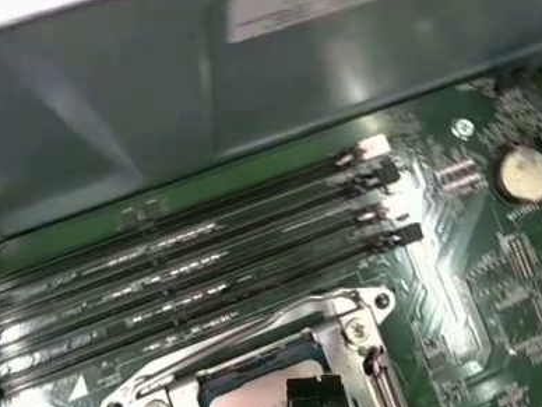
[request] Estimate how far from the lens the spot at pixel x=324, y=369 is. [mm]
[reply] 180 mm
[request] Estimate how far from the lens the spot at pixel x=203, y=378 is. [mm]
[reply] 179 mm
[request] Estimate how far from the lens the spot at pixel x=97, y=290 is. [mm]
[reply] 182 mm
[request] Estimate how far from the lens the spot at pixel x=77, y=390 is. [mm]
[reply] 179 mm
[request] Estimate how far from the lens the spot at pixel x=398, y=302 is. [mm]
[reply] 192 mm
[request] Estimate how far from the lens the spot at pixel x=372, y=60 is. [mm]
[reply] 135 mm
